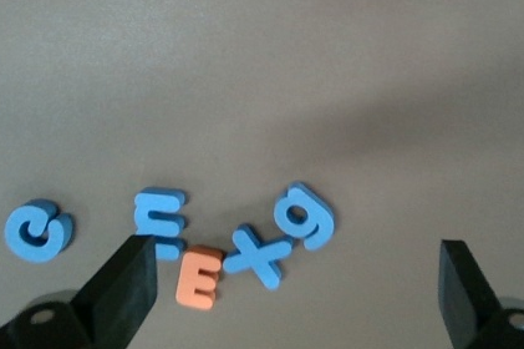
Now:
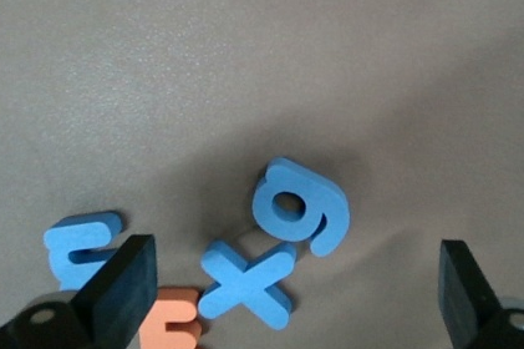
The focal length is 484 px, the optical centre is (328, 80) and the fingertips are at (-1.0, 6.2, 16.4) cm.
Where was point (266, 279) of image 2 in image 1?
[270, 256]
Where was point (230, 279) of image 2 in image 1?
[247, 251]
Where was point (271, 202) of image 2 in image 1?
[287, 209]
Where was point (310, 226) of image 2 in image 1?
[307, 229]
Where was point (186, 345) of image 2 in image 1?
[208, 286]
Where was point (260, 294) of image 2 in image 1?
[264, 265]
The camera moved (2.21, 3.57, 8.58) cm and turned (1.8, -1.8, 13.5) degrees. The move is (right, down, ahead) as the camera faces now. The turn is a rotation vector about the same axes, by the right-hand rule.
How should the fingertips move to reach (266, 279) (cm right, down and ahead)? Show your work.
Match in image 1: (270, 256)
Lens distortion: small
Corrected for the turn = (270, 256) rotated by (-1.8, 1.8, -13.5) degrees = (329, 280)
Parallax in x = 329 - 266 = 63 px
Pixels from centre = 329 - 328 = 1 px
Depth = (focal length * move right - pixels from centre * move ahead) / parallax = (484 * 2.21 - 1 * 8.58) / 63 = (1069.64 - 8.58) / 63 = 1061.06 / 63 = 16.8 cm
Right of the camera = (x - centre x) * depth / focal length = (266 - 328) * 16.8 / 484 = -2.2 cm
Down from the camera = (y - centre y) * depth / focal length = (279 - 80) * 16.8 / 484 = 6.9 cm
Offset = (right, down, depth) - fingertips = (-2.2, 6.9, 16.8) - (-1.0, 6.2, 16.4) = (-1.2, 0.7, 0.4) cm
Would the fingertips close on that exact spot? yes
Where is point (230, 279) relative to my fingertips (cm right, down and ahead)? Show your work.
Match in image 1: (247, 251)
Lens distortion: small
Corrected for the turn = (247, 251) rotated by (-1.8, 1.8, -13.5) degrees = (306, 280)
Parallax in x = 306 - 230 = 76 px
Pixels from centre = 306 - 328 = -22 px
Depth = (focal length * move right - pixels from centre * move ahead) / parallax = (484 * 2.21 - (-22) * 8.58) / 76 = (1069.64 - (-188.76)) / 76 = 1258.4 / 76 = 16.6 cm
Right of the camera = (x - centre x) * depth / focal length = (230 - 328) * 16.6 / 484 = -3.4 cm
Down from the camera = (y - centre y) * depth / focal length = (279 - 80) * 16.6 / 484 = 6.8 cm
Offset = (right, down, depth) - fingertips = (-3.4, 6.8, 16.6) - (-1.0, 6.2, 16.4) = (-2.4, 0.6, 0.2) cm
Would the fingertips close on that exact spot? maybe
